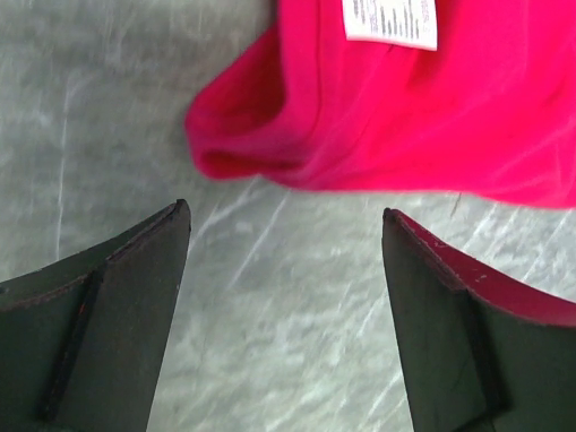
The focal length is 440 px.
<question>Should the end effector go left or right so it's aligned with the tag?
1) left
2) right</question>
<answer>2</answer>
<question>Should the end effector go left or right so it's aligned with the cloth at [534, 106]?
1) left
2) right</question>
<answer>2</answer>
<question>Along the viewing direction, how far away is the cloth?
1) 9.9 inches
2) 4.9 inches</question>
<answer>1</answer>
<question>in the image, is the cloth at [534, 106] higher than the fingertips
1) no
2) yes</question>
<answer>2</answer>
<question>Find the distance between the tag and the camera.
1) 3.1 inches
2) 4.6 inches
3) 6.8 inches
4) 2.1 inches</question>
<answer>3</answer>
